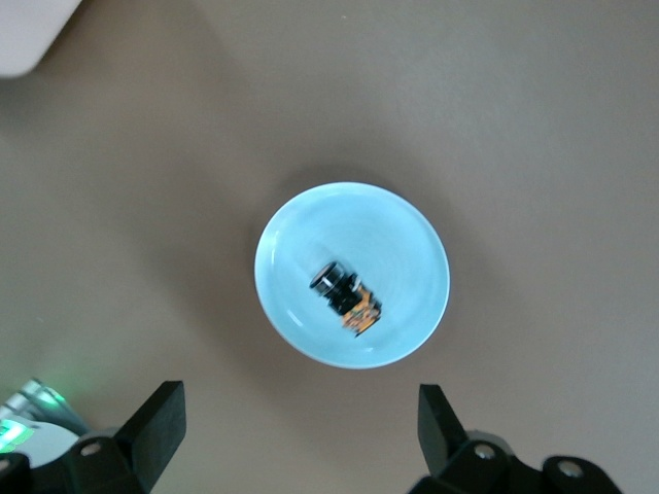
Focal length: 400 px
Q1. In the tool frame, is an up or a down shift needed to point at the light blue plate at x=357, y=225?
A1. Up

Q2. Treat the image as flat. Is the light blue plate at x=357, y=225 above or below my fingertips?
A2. Above

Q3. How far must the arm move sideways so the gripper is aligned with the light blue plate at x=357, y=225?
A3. Right: 3.7 cm

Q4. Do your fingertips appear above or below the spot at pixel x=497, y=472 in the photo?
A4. Above

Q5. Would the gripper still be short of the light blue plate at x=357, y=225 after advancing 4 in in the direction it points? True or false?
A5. True

